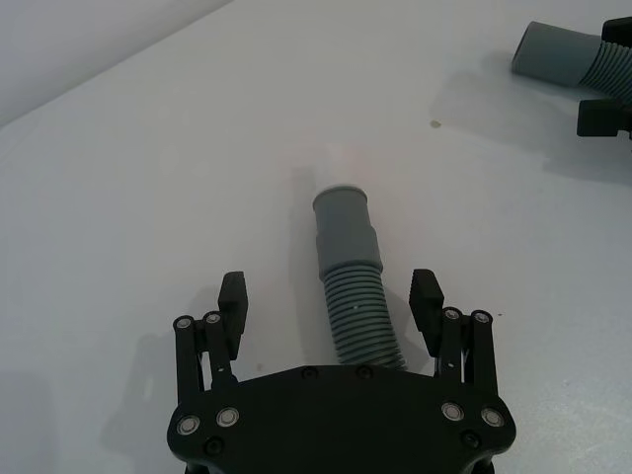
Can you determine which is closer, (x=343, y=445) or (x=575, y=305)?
(x=343, y=445)

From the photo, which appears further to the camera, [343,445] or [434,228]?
[434,228]

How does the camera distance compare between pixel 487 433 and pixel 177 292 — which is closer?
pixel 487 433

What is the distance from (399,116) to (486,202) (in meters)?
0.076

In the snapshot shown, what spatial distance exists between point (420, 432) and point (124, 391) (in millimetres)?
138

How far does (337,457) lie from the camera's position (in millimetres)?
92

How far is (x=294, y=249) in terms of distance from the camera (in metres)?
0.211

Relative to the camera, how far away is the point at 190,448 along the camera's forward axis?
95 millimetres

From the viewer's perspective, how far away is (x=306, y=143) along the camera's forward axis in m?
0.240

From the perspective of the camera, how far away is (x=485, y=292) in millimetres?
192

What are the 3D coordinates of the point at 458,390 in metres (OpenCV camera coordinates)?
(0.040, 0.042, 0.107)

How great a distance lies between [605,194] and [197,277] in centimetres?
25.5

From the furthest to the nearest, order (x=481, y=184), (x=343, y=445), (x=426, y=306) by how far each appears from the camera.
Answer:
(x=481, y=184) → (x=426, y=306) → (x=343, y=445)

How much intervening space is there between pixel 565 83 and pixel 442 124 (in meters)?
0.117

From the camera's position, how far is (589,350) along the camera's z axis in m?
0.188

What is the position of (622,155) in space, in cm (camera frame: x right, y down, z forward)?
(21.4, -5.8, 26.7)

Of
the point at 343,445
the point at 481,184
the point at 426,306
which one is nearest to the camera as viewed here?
the point at 343,445

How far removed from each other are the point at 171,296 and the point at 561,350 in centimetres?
19.2

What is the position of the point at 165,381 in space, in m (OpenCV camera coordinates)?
(-0.069, 0.066, 0.178)

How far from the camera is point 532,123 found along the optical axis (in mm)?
265

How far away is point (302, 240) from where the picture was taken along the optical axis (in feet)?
0.703

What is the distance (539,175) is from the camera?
24.1 centimetres

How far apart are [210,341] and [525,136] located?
23.7 cm
